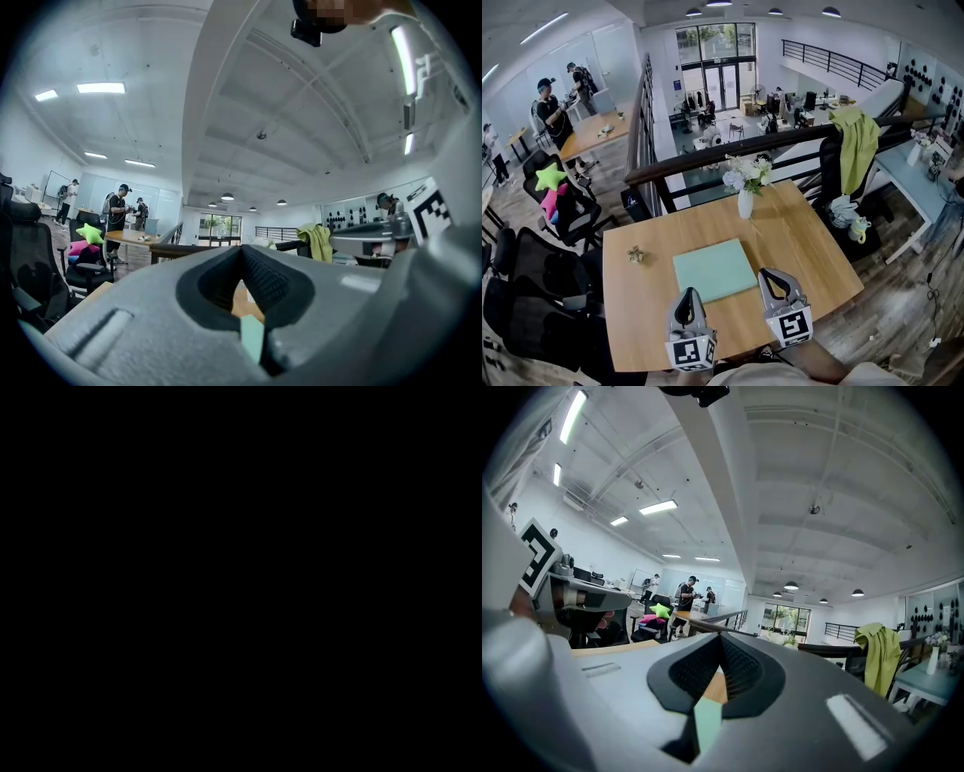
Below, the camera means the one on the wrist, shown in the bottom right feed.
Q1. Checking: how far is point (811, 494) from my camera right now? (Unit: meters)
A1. 1.737 m.

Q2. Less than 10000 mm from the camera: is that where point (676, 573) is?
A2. Yes.

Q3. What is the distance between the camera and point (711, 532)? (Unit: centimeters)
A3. 421.9 cm.

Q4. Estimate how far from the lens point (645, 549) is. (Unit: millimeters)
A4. 5234 mm.

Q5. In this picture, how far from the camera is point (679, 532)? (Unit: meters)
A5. 4.532 m.

